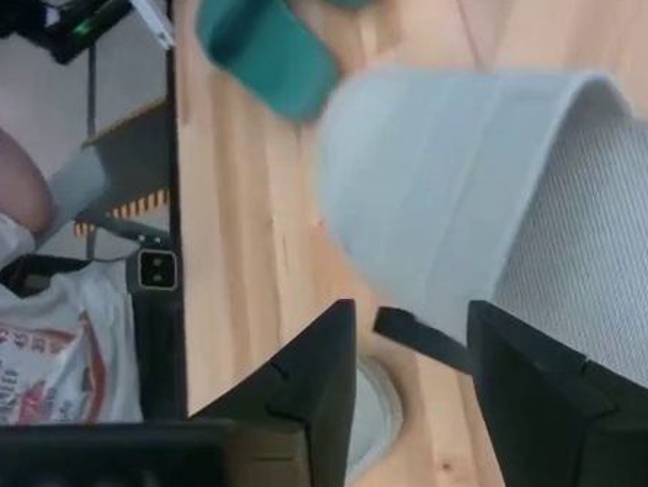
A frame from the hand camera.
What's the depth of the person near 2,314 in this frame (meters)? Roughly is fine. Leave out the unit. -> 0.79
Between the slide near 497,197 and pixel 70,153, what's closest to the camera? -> slide near 497,197
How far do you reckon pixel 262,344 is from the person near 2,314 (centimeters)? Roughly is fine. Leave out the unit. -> 54
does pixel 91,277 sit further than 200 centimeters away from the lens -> No
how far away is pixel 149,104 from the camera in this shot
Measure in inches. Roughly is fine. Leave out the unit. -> 89
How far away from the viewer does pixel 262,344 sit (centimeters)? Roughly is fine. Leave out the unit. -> 47
